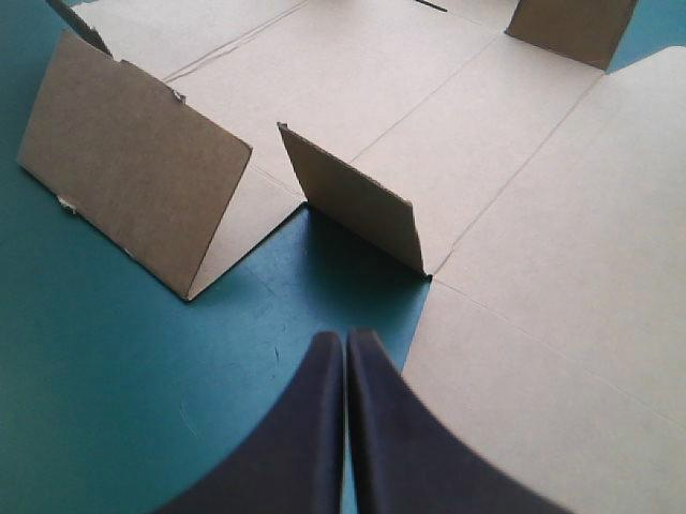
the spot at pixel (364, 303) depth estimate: 31 centimeters
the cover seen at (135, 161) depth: 33 centimeters
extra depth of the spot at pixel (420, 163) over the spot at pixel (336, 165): 9 centimeters
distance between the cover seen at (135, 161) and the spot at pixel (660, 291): 33 centimeters
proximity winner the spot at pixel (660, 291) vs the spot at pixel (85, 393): the spot at pixel (85, 393)
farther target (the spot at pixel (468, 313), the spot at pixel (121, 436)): the spot at pixel (468, 313)
